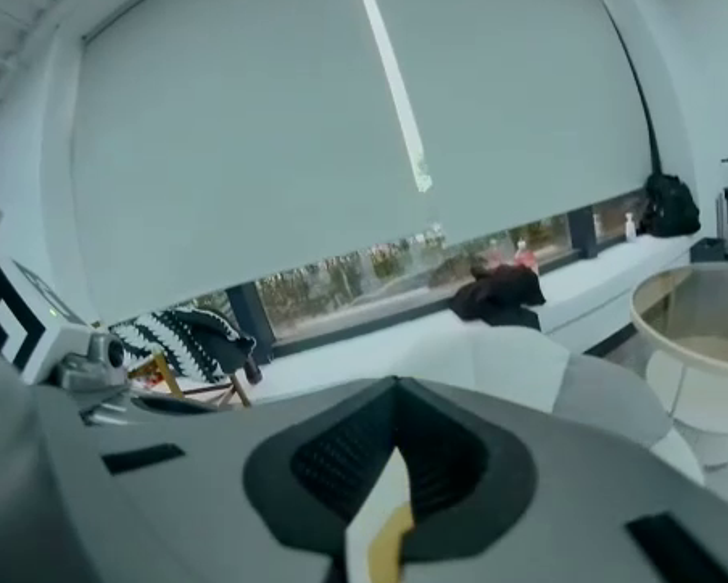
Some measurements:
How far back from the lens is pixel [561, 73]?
about 642mm
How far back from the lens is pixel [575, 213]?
about 912mm
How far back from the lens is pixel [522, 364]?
about 501mm
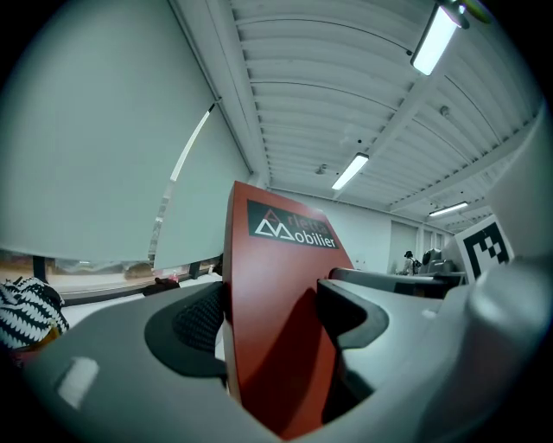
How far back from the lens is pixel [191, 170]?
about 1158mm
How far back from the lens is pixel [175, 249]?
about 1139mm
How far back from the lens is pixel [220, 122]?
about 1355mm
